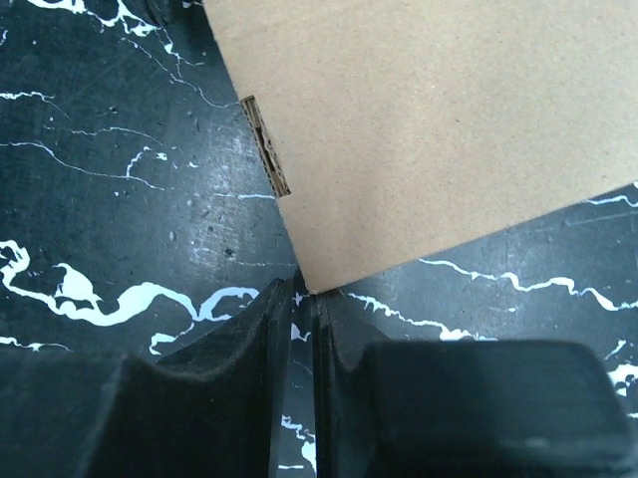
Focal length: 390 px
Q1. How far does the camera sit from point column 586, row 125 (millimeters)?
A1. 108 mm

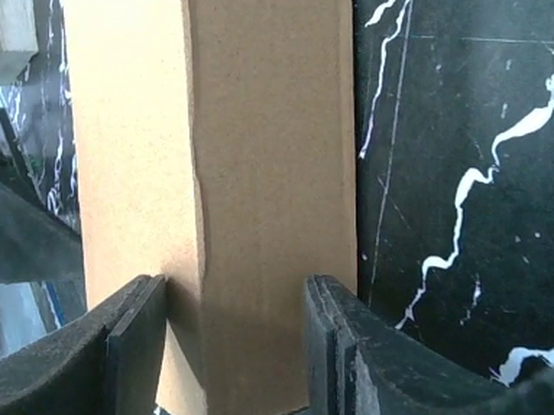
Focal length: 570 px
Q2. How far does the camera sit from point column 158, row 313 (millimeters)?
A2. 136 mm

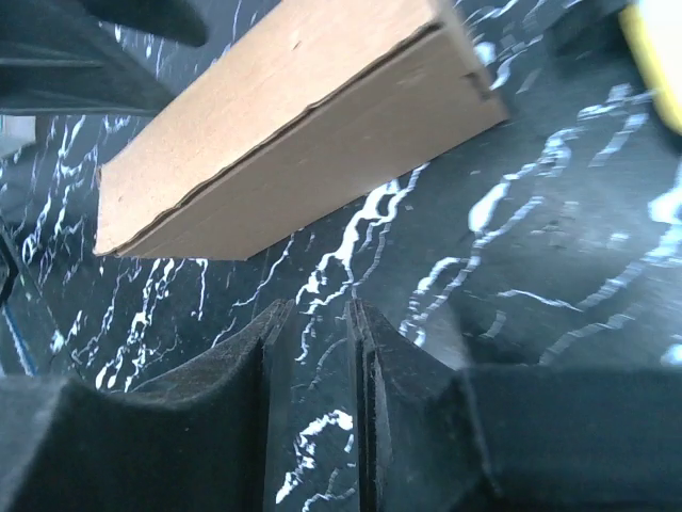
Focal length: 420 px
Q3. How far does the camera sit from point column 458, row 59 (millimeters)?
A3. 138 mm

